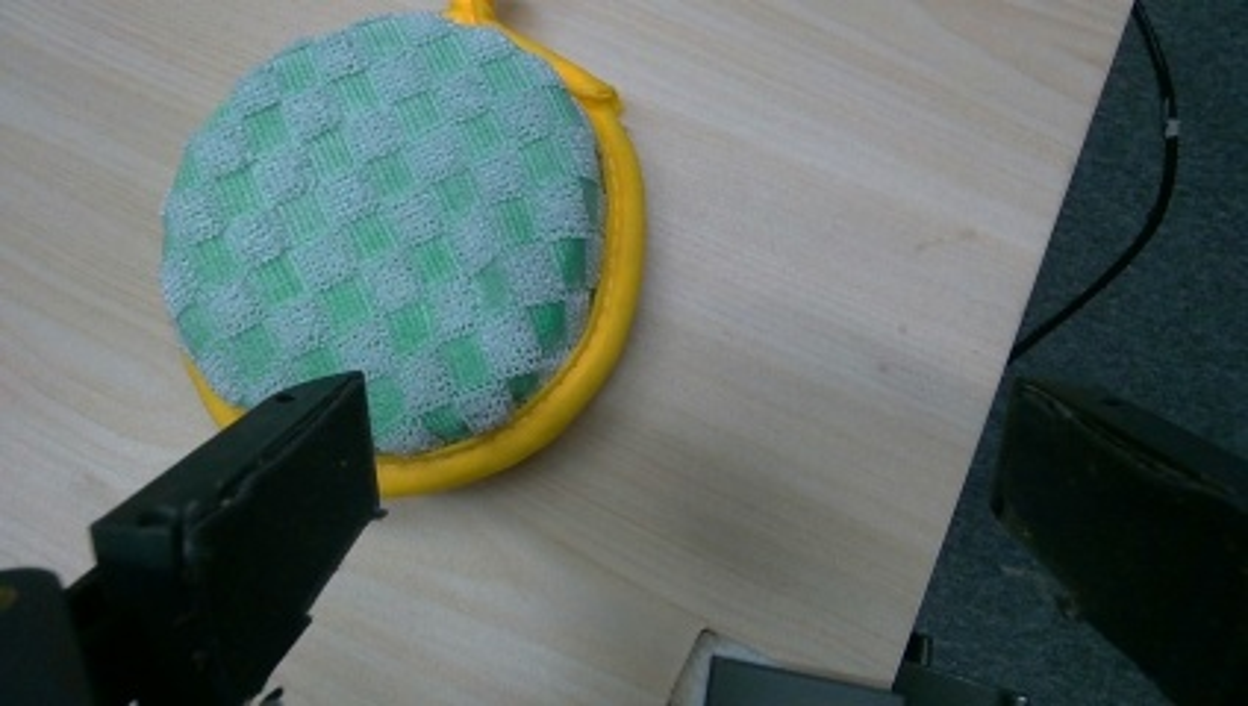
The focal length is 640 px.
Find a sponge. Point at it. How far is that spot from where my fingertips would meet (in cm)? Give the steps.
Where the fingertips would meet: pixel (673, 389), depth ≈ 11.2 cm
Sponge: pixel (390, 236), depth ≈ 13.9 cm
Ahead = object depth − fingertip depth = 13.9 − 11.2 = 2.7 cm
Right of the fingertips ≈ -5.9 cm
Down from the fingertips ≈ -3.2 cm
Distance = √(ahead² + right² + down²) = √(2.7² + (-5.9)² + (-3.2)²) = 7.2 cm
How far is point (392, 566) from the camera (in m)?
0.15
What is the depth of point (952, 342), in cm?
16.0
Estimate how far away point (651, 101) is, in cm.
17.9
